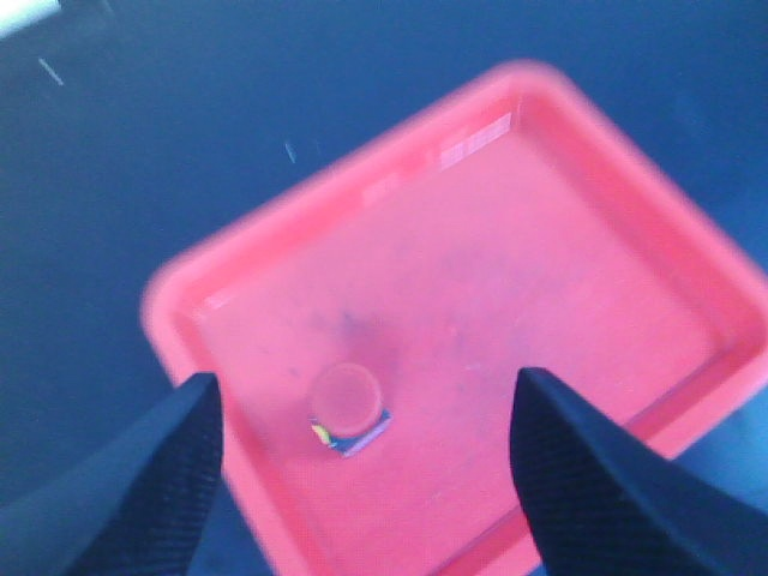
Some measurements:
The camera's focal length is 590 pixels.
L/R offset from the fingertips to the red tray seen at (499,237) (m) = 0.097 to the right
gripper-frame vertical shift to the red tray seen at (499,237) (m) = 0.067 down
